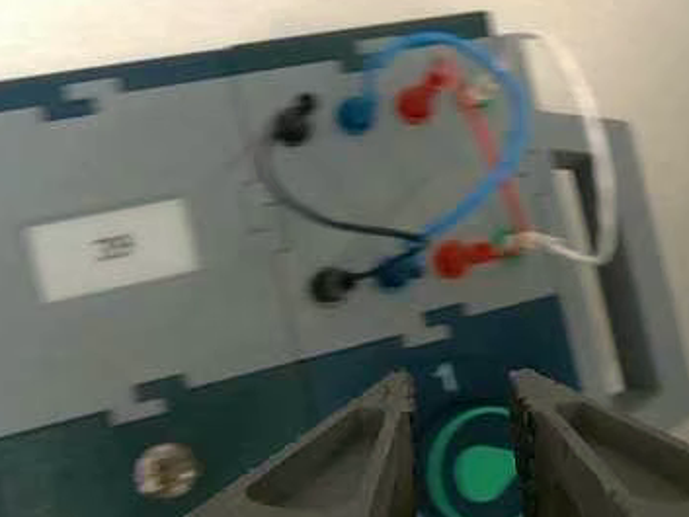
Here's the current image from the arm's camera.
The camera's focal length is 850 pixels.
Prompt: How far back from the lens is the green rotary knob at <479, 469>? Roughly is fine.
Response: The green rotary knob at <479, 469> sits about 28cm away.

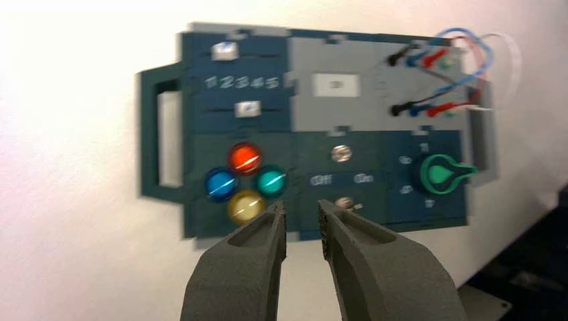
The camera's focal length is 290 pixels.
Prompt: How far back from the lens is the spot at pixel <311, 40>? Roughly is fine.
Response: The spot at pixel <311, 40> sits about 31cm away.

